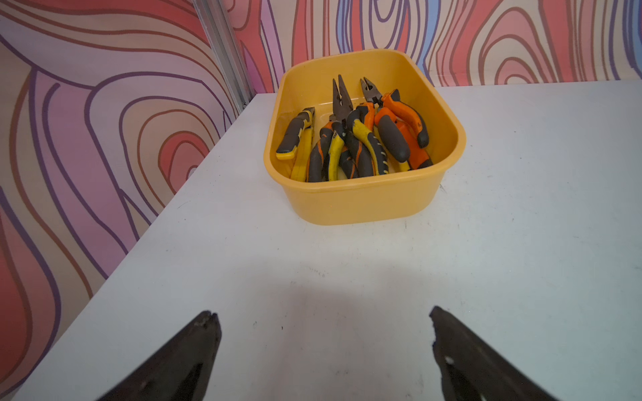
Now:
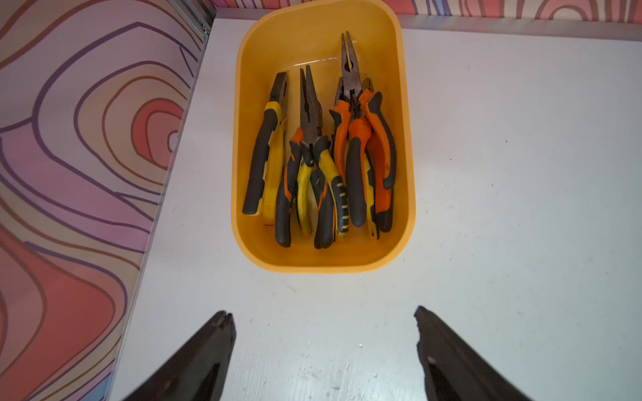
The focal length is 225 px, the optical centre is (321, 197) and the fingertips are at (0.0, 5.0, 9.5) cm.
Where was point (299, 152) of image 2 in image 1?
[330, 131]
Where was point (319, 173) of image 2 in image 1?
[351, 142]
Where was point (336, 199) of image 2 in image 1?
[374, 147]
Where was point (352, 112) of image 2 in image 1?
[378, 105]
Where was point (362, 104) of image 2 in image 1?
[385, 99]
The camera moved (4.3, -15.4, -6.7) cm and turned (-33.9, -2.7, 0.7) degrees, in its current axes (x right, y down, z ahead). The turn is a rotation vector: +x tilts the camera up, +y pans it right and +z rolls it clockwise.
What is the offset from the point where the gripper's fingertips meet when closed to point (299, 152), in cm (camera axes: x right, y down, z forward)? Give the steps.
Match in image 1: (330, 131)
Lens distortion: small
Corrected for the turn = (330, 131) rotated by (33.9, 2.7, -0.7) degrees = (346, -75)
Disparity in y = -75 - 152 = -227 px
Pixels from centre = -75 - 197 = -272 px
Depth = (focal length * move down - pixels from centre * move ahead) / disparity = (225 * (-15.4) - (-272) * (-6.7)) / (-227) = (-3465 - 1822.4) / (-227) = -5287.4 / (-227) = 23.3 cm
Right of the camera: about -2.3 cm
Down from the camera: about -4.4 cm
Offset = (right, down, depth) - fingertips = (-2.3, -4.4, 23.3) - (0.0, 5.0, 9.5) = (-2.3, -9.4, 13.8) cm
Would the fingertips close on that exact spot? no
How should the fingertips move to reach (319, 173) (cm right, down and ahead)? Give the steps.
Match in image 1: (351, 142)
Lens distortion: small
Corrected for the turn = (351, 142) rotated by (33.9, 2.7, -0.7) degrees = (376, -52)
Disparity in y = -52 - 173 = -225 px
Pixels from centre = -52 - 197 = -249 px
Depth = (focal length * move down - pixels from centre * move ahead) / disparity = (225 * (-15.4) - (-249) * (-6.7)) / (-225) = (-3465 - 1668.3) / (-225) = -5133.3 / (-225) = 22.8 cm
Right of the camera: about -0.1 cm
Down from the camera: about -2.2 cm
Offset = (right, down, depth) - fingertips = (-0.1, -2.2, 22.8) - (0.0, 5.0, 9.5) = (-0.1, -7.2, 13.3) cm
Would the fingertips close on that exact spot? no
